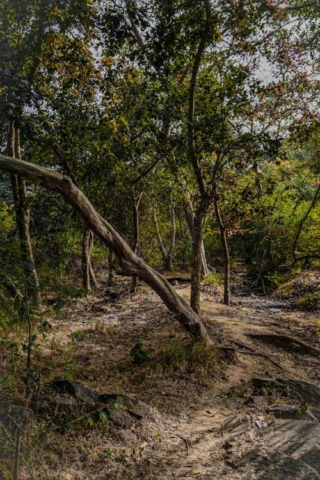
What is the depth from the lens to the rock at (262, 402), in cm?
435.2
